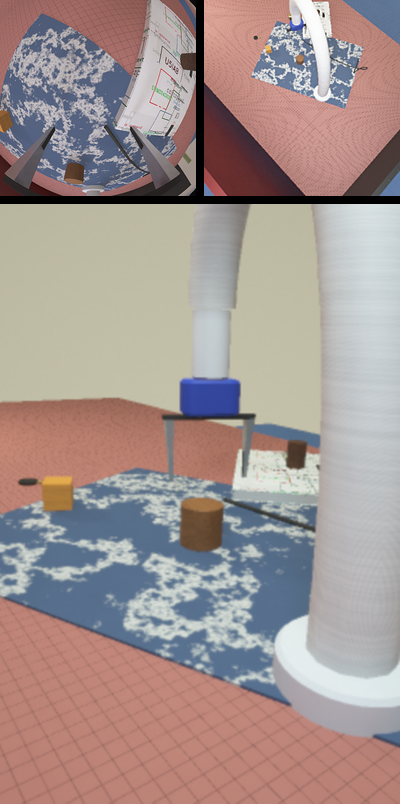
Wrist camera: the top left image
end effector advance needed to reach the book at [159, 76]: 1.3 centimetres.
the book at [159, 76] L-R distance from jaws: 8.6 centimetres right.
